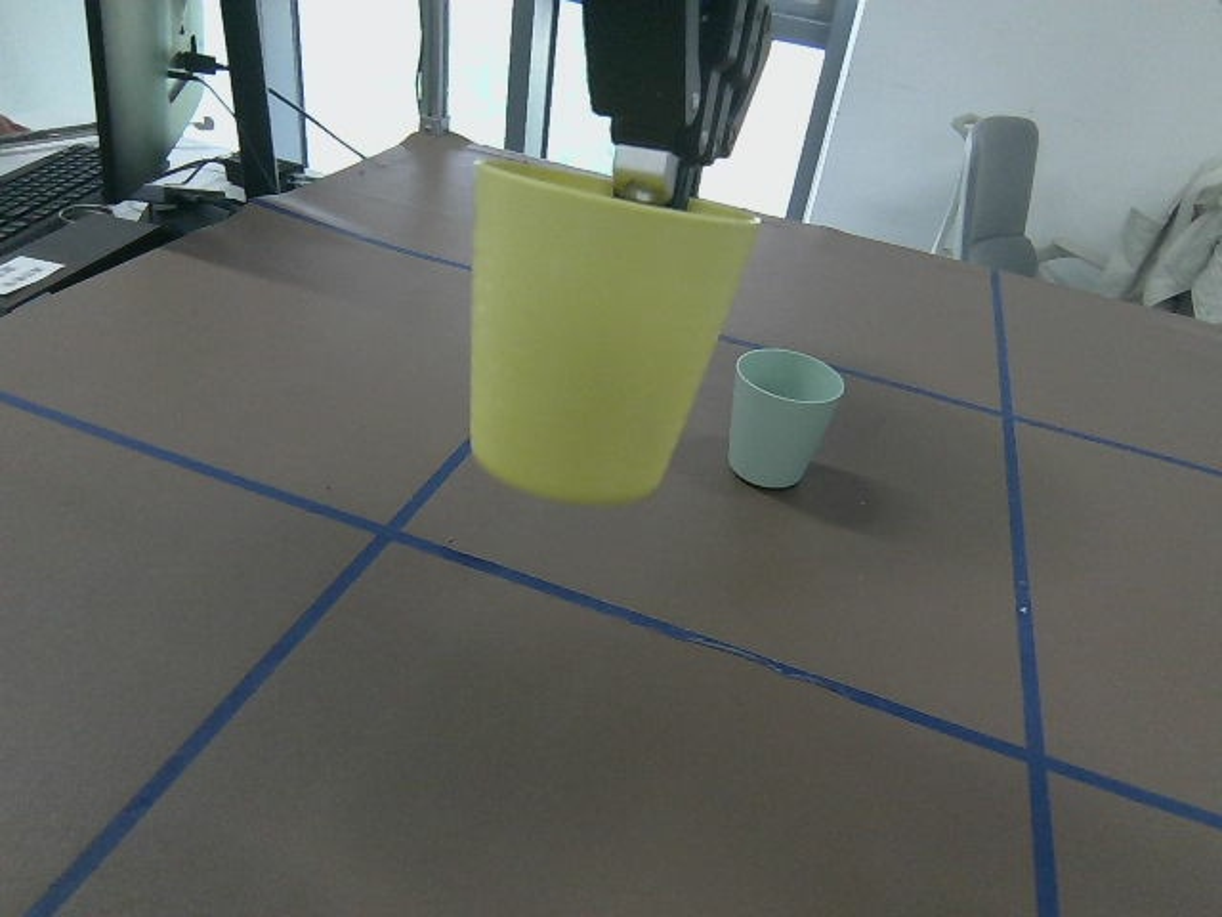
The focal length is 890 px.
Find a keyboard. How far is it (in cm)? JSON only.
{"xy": [65, 180], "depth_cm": 112.7}
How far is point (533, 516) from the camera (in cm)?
59.3
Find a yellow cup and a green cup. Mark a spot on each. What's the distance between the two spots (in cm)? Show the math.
Yellow cup: at (604, 295), depth ≈ 25.5 cm
Green cup: at (774, 409), depth ≈ 60.9 cm
Offset in the image plane ≈ 11.5 cm
Depth offset = 60.9 - 25.5 = 35.4 cm
Straight-line distance = √(offset in the image plane² + depth offset²) = √(11.5² + 35.4²) = 37.2 cm
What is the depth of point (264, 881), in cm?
37.1
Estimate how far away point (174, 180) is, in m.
1.132
